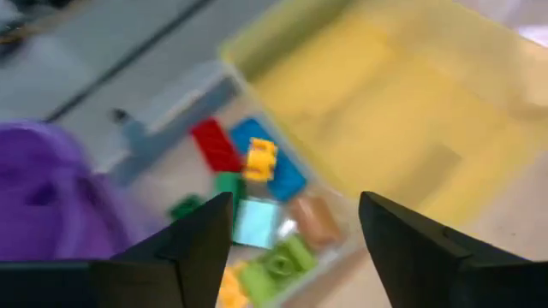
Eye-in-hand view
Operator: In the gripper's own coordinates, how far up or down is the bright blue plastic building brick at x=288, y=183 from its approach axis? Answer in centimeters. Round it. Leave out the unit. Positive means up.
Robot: -6
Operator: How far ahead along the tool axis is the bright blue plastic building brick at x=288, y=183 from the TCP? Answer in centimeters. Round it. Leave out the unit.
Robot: 14
